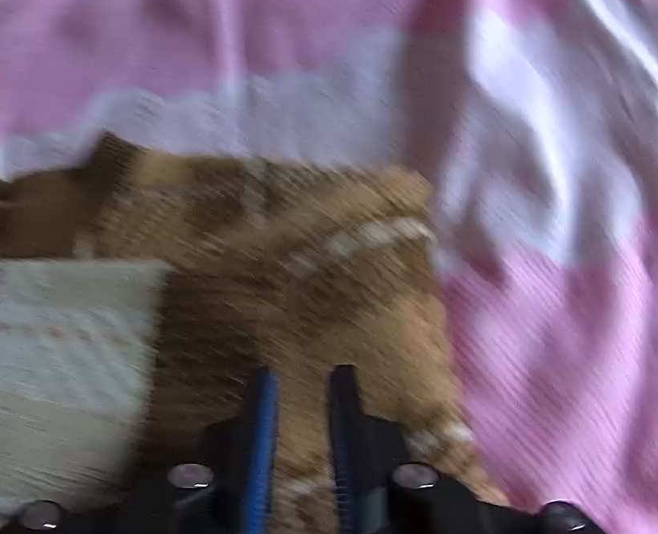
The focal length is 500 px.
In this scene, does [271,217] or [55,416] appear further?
[271,217]

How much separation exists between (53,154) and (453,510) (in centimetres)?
26.9

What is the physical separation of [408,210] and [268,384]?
0.102 m

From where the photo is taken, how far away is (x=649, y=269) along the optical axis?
18.1 centimetres

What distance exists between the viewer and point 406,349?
0.160 meters

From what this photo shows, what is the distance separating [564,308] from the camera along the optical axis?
181 millimetres

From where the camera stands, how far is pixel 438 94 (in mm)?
219

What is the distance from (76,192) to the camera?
0.227 meters

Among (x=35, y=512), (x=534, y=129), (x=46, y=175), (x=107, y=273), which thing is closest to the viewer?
(x=35, y=512)

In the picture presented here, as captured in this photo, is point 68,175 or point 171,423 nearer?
point 171,423

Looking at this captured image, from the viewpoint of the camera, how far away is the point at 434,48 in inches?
8.83

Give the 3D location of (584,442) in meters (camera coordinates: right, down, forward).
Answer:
(0.092, 0.063, 0.153)

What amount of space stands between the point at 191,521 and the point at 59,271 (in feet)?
0.491

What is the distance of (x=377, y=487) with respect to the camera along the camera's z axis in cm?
7.8

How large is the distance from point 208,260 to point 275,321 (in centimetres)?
3.9

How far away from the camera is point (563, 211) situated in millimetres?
199

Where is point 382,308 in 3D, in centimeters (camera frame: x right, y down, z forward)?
(1.8, 1.4, 16.6)

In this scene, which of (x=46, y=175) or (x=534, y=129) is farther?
(x=46, y=175)

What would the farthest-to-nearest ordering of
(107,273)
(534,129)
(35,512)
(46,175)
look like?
(46,175) > (534,129) > (107,273) > (35,512)

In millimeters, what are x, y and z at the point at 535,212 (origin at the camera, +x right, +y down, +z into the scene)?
(89, -23, 200)

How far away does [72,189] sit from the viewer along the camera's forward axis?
8.98 inches

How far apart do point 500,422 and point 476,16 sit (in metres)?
0.187

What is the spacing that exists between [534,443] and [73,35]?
1.062ft
